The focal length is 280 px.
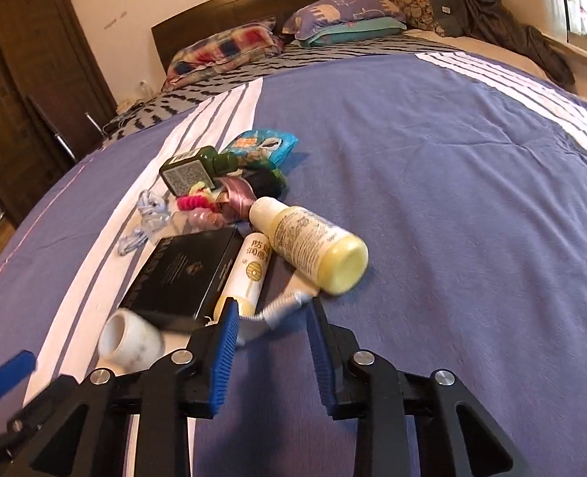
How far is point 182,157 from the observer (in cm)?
24.7

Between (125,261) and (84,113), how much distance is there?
1.817 meters

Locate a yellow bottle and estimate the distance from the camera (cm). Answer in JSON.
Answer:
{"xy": [311, 241], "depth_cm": 13.5}

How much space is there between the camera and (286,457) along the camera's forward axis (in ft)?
0.282

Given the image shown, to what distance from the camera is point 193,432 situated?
9.9cm

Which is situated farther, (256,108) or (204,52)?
(204,52)

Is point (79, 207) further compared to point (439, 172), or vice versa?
point (79, 207)

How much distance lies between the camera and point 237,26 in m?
1.284

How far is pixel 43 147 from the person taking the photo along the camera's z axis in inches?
39.75

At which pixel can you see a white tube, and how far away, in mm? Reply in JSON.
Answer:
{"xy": [248, 272], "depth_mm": 150}

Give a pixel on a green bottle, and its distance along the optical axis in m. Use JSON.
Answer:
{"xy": [190, 170], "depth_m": 0.246}

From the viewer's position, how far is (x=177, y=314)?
134mm

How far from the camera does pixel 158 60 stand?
4.669 ft

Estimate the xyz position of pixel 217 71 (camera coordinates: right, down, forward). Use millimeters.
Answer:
(-361, -841, 1155)

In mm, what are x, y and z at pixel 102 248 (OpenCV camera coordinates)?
(-211, 11, 252)

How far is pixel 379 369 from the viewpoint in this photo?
2.76 inches

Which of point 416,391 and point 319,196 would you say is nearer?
point 416,391

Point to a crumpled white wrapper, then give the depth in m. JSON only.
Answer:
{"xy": [284, 308], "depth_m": 0.124}

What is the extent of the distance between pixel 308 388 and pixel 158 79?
6.738ft

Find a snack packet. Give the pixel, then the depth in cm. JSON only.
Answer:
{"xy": [262, 145], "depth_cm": 26.0}

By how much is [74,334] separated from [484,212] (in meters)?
0.326

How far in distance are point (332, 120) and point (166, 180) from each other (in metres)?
0.208

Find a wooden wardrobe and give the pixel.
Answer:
(26, 58)
